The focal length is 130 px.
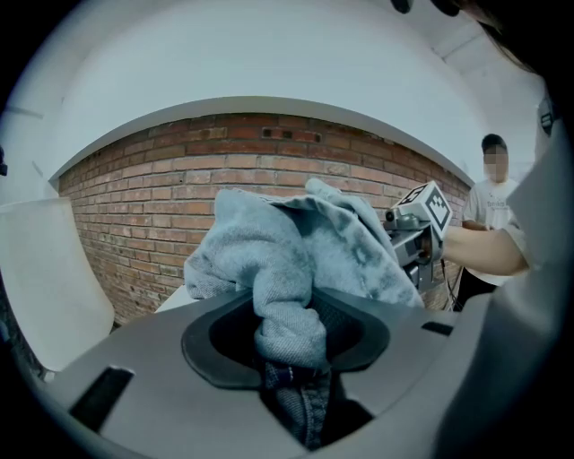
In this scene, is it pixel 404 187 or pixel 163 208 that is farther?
pixel 404 187

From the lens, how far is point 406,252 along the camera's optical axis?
0.132m

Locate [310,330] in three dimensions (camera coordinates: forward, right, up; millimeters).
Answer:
(64, 14, -59)

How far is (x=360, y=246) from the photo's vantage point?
8.7 cm

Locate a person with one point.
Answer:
[488, 241]

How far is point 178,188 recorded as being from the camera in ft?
1.477

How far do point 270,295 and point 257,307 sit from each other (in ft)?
0.039

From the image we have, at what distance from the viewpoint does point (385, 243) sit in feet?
0.289

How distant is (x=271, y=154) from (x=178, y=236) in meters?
0.504

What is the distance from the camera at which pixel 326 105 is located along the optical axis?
32.4cm

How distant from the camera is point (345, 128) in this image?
1.531 feet

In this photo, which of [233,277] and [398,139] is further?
[398,139]

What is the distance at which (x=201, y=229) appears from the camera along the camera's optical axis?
488mm

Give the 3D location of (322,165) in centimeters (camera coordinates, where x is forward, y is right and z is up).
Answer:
(48.8, 14.4, 23.7)

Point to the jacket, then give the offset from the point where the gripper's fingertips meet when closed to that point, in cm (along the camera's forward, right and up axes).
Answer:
[289, 323], offset (-4.5, -0.6, 0.0)

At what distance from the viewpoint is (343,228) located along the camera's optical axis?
0.093 meters

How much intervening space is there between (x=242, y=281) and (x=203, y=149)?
0.567 meters

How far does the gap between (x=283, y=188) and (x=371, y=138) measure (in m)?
0.468

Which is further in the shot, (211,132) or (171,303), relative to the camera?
(211,132)
